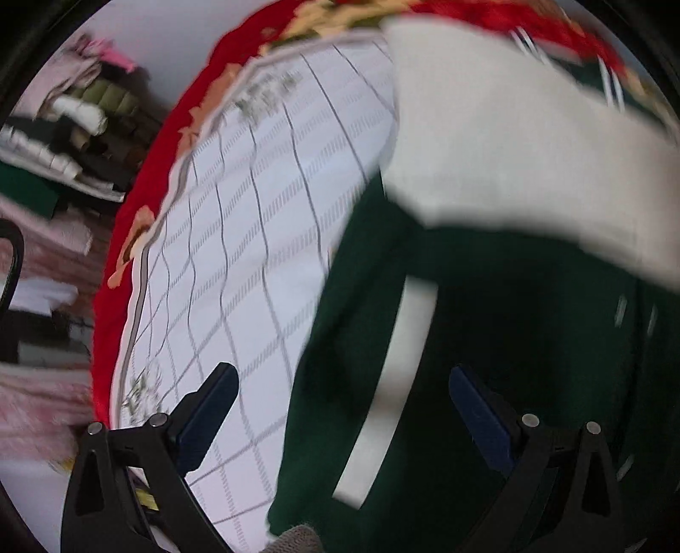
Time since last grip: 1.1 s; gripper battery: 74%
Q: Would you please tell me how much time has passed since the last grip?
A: It has been 1.1 seconds since the last grip.
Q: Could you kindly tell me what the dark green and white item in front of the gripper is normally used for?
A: It looks like a piece of clothing, which is normally worn on the body.
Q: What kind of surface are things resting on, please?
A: A white cloth with a grid of lines
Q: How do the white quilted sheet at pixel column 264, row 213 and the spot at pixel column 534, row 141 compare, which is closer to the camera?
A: The spot at pixel column 534, row 141
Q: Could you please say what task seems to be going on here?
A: Handling or folding a garment
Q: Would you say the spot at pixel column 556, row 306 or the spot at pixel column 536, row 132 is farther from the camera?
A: The spot at pixel column 536, row 132
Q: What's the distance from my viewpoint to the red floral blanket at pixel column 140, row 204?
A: Roughly 34.1 cm
